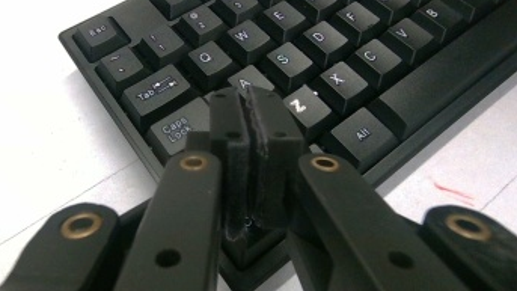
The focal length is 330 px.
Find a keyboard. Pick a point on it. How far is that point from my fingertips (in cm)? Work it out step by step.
Where the fingertips would meet: pixel (233, 132), depth ~ 10.8 cm
Keyboard: pixel (382, 44), depth ~ 12.7 cm
Ahead = object depth - fingertip depth = 12.7 - 10.8 = 1.9 cm
Right of the fingertips ~ 5.9 cm
Down from the fingertips ~ -3.5 cm
Straight-line distance = sqrt(ahead**2 + right**2 + down**2) = sqrt(1.9**2 + 5.9**2 + (-3.5)**2) = 7.1 cm
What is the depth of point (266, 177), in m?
0.08
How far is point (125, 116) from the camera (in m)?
0.12
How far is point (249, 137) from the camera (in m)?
0.09
